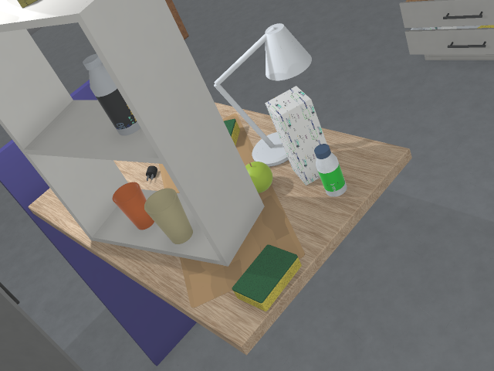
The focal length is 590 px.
Operator: Find the distance between the box at column 298, row 131 and the camera. A rough figure will do. Reply in plain English.
Robot: About 115 cm from the camera.
Operator: Tell me if the point at column 214, row 109 is beyond 240 cm from the camera. Return a boolean.
Robot: false
Operator: Estimate depth: the bottle at column 329, row 171. A rough figure will do. Reply in plain English.
Robot: Looks like 113 cm.
Operator: How far back from the lens is the sponge at column 266, row 277? A rough figure will do. Reply in plain English.
Robot: About 104 cm from the camera.
